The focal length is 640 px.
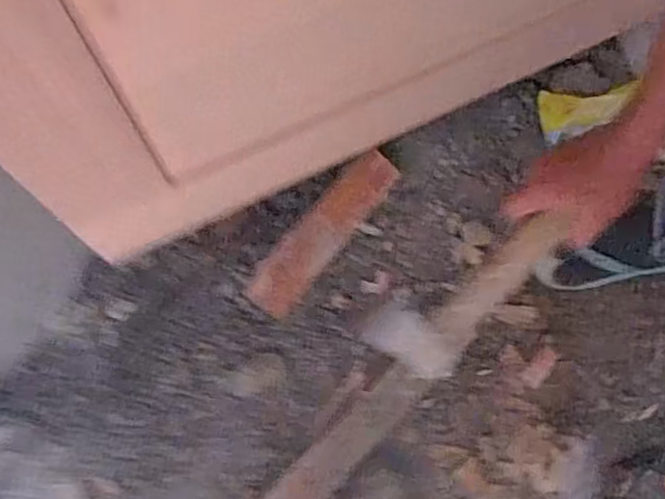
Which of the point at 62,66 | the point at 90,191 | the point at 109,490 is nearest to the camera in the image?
the point at 62,66

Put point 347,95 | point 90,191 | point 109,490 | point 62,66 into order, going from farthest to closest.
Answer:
point 109,490, point 347,95, point 90,191, point 62,66

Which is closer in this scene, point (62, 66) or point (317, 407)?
point (62, 66)

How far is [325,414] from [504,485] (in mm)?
257

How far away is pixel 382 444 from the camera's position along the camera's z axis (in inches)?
34.62

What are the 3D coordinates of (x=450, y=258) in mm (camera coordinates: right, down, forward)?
(172, 13, 924)

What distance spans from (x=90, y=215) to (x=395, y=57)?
1.238 ft

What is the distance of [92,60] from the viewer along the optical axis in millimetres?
490

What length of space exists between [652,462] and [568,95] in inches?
21.53

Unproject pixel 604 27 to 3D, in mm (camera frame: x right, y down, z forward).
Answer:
(387, -315, 896)

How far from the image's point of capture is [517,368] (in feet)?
2.959

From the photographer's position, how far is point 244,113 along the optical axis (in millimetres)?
671

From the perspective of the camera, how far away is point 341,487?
85.9 cm

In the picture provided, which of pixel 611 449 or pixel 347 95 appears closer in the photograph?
pixel 347 95

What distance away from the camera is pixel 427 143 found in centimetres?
95.8

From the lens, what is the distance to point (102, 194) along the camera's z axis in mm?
653

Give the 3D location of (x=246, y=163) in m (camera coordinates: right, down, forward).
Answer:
(-0.101, -0.102, 0.752)

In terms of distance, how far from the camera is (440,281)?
922mm

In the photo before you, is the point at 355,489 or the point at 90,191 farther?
the point at 355,489

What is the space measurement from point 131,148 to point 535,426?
64.0 cm

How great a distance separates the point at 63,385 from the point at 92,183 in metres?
0.375

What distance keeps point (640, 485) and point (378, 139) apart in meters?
0.574

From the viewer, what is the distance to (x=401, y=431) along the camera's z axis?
0.884 metres
